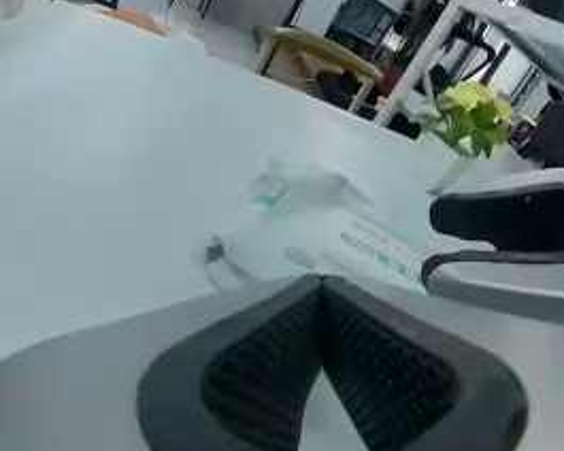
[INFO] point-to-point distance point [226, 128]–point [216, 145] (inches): 1.3
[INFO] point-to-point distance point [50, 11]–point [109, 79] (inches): 6.1
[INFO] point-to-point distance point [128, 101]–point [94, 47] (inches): 3.8
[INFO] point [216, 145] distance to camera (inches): 10.1
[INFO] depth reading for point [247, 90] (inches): 14.0
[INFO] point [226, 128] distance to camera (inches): 11.0
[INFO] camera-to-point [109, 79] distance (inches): 9.7
